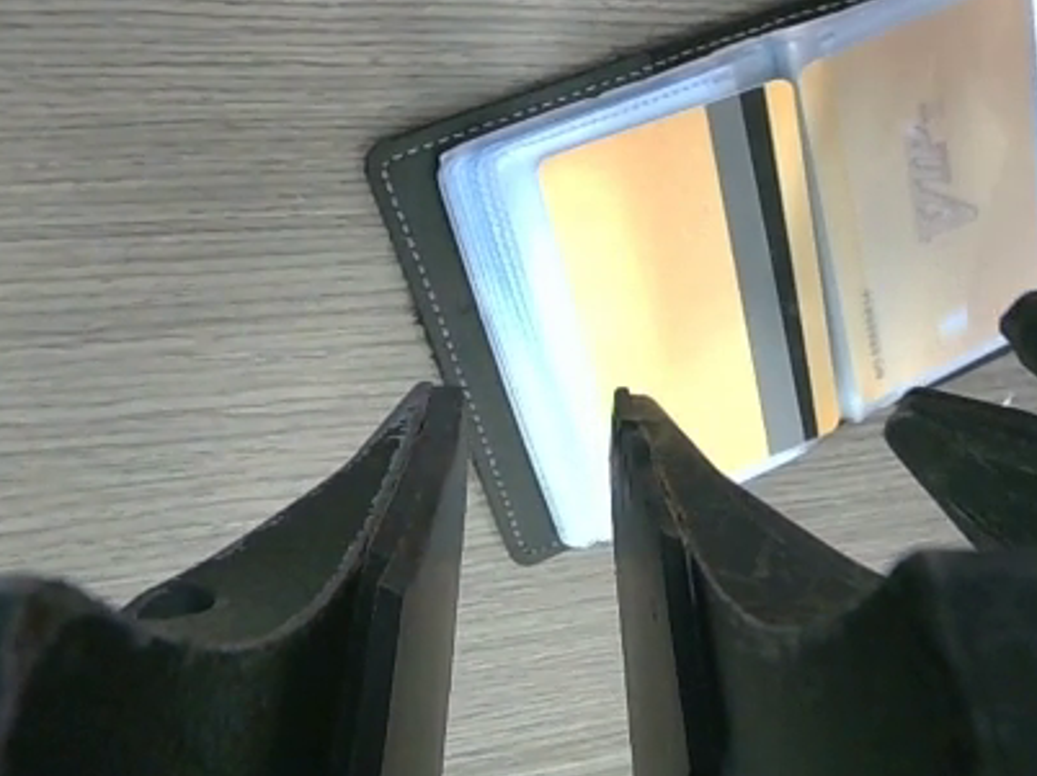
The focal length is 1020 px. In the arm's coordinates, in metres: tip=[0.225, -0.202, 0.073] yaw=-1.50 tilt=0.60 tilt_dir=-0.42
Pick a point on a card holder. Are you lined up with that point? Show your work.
Card holder: at (775, 220)
Going straight down, the gripper lands at: (451, 289)
Error right in the picture ≈ 0.067 m
Error up in the picture ≈ 0.010 m
Picture right, in the arm's axes = (cos(yaw), sin(yaw)) = (cos(-1.50), sin(-1.50)) = (0.071, -0.997)
Picture up, in the arm's axes = (-sin(yaw), cos(yaw)) = (0.997, 0.071)
Move = error right × picture right + error up × picture up = 0.067 × (0.071, -0.997) + 0.010 × (0.997, 0.071) = (0.015, -0.066) m
Target = tip + move = (0.225, -0.202) + (0.015, -0.066) = (0.240, -0.268) m
Length of the move = √(0.015² + (-0.066)²) = 0.068 m
Lined up (within 0.02 m)? 0.068 ≥ 0.02, so no
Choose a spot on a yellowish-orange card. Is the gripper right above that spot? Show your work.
Yellowish-orange card: at (919, 117)
Going straight down, the gripper lands at: (451, 289)
Error right in the picture ≈ 0.099 m
Error up in the picture ≈ 0.029 m
Picture right, in the arm's axes = (cos(yaw), sin(yaw)) = (cos(-1.50), sin(-1.50)) = (0.071, -0.997)
Picture up, in the arm's axes = (-sin(yaw), cos(yaw)) = (0.997, 0.071)
Move = error right × picture right + error up × picture up = 0.099 × (0.071, -0.997) + 0.029 × (0.997, 0.071) = (0.036, -0.097) m
Target = tip + move = (0.225, -0.202) + (0.036, -0.097) = (0.261, -0.299) m
Length of the move = √(0.036² + (-0.097)²) = 0.103 m
Lined up (within 0.02 m)? 0.103 ≥ 0.02, so no
